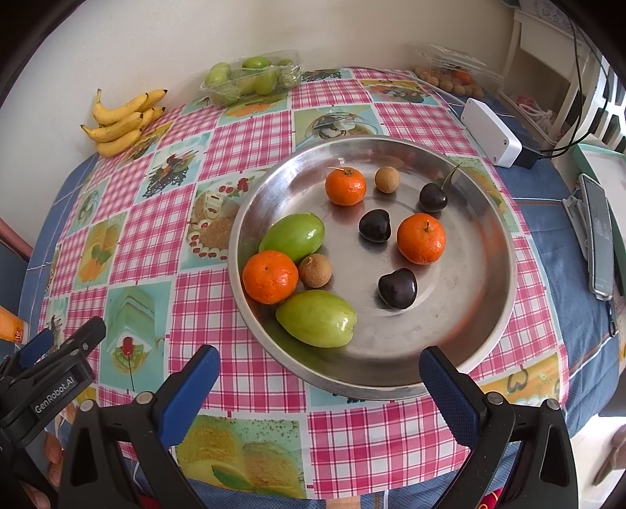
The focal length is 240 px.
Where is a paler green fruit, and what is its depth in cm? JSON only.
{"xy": [316, 317], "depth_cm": 14.9}
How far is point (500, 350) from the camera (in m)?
0.15
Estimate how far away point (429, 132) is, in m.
0.26
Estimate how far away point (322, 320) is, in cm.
14.8
